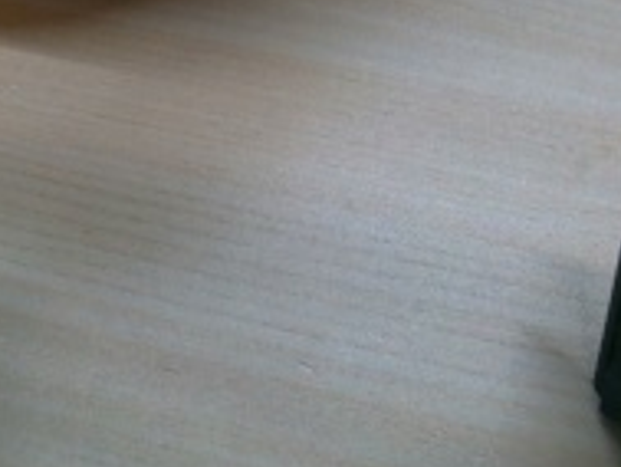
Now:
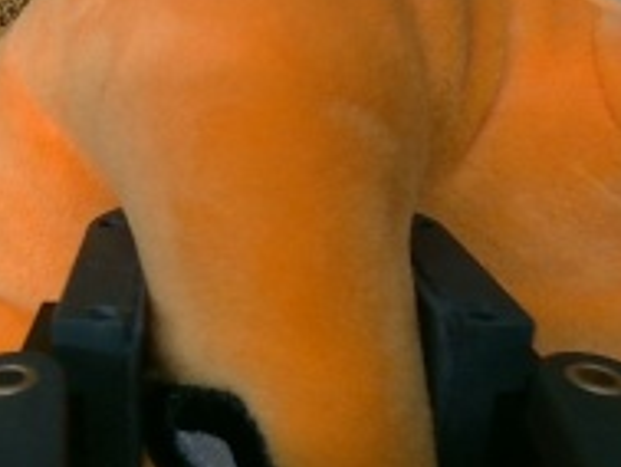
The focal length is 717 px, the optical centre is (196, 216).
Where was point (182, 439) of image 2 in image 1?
out of view
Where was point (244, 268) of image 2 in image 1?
out of view
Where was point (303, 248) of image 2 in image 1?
out of view
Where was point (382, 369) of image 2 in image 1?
out of view
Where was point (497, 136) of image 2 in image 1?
out of view
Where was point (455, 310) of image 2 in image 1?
out of view
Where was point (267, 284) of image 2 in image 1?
out of view
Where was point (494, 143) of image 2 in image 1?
out of view
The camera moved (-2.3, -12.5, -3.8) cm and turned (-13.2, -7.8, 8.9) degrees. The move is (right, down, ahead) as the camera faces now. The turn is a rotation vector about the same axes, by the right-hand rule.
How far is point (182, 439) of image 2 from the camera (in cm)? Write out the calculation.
In image 1: out of view, so can't triangulate
Depth by eye ~ 7.6 cm
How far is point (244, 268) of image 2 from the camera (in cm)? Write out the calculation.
In image 1: out of view, so can't triangulate
Depth by eye ~ 7.7 cm
